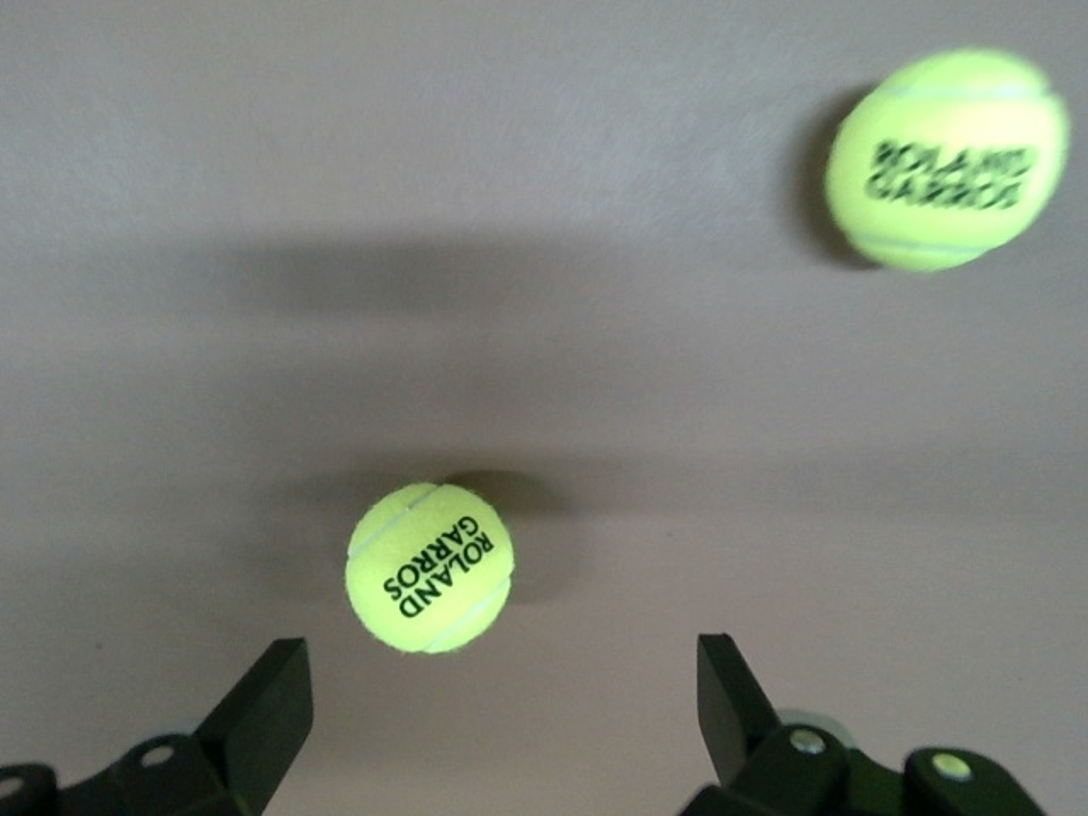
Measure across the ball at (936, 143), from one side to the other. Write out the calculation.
Real span ≈ 6.6 cm
Edge pixels: (891, 75), (1003, 243)
Span in the image = √((1003 - 891)² + (243 - 75)²) = 202 px
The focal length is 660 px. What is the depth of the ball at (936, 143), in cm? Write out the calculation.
Depth = focal length × real span / span in the image = 660 × 6.6 / 202 = 21.6 cm
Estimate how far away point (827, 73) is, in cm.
24.4
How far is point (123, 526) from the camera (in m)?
0.305
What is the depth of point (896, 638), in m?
0.315
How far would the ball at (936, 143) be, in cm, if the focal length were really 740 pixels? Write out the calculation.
Depth = focal length × real span / span in the image = 740 × 6.6 / 202 = 24.2 cm
